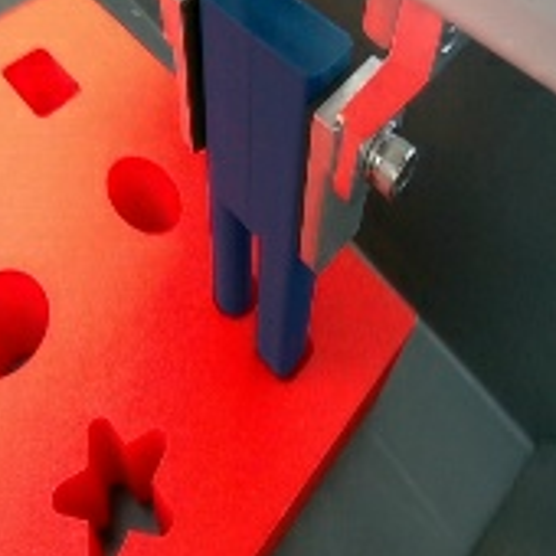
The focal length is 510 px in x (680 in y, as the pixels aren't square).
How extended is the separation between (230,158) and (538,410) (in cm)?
17.5

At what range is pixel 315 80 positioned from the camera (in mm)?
112

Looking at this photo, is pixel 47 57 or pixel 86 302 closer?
pixel 86 302

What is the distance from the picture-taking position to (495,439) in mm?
241

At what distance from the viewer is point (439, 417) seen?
0.24 meters

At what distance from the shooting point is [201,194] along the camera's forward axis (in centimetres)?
21.7

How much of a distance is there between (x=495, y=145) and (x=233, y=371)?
0.434ft

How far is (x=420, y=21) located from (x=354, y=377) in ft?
0.37

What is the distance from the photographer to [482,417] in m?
0.24

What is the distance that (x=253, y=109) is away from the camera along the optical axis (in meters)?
0.13

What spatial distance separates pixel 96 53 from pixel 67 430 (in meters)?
0.15

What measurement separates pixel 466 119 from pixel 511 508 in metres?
0.12

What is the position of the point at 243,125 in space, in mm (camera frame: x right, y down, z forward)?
(-9, -30, 133)

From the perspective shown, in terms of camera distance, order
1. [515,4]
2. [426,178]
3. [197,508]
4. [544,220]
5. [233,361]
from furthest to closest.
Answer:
1. [426,178]
2. [544,220]
3. [233,361]
4. [197,508]
5. [515,4]

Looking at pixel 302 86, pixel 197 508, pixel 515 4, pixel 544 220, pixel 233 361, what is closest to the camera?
pixel 515 4

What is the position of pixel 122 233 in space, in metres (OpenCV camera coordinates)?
(-0.063, -0.013, 0.202)

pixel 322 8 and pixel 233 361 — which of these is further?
pixel 322 8

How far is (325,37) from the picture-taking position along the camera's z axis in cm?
11.7

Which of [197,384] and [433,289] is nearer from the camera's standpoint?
[197,384]

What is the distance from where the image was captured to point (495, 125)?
0.718 ft

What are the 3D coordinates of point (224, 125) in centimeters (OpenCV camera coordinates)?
(-1.5, -3.1, 13.9)

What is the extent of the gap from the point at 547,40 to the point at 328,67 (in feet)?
0.17

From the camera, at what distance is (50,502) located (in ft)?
0.51
